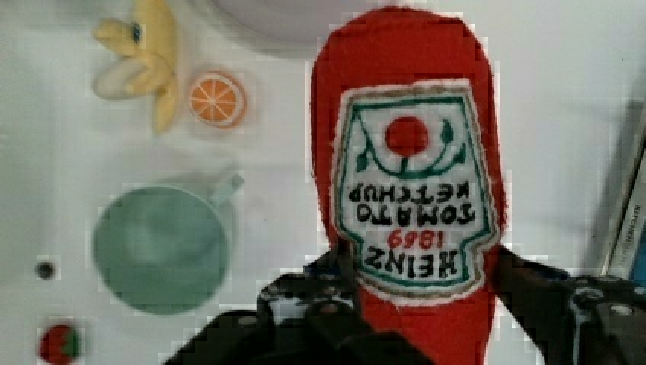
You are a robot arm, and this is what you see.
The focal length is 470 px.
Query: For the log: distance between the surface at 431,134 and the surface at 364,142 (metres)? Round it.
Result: 0.02 m.
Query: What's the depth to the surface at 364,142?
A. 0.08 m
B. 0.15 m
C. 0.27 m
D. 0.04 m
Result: B.
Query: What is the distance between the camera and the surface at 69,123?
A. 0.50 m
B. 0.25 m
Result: A.
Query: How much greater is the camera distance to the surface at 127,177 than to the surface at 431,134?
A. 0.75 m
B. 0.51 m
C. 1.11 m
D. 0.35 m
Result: D.
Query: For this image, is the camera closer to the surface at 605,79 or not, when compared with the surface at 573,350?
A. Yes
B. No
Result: B.
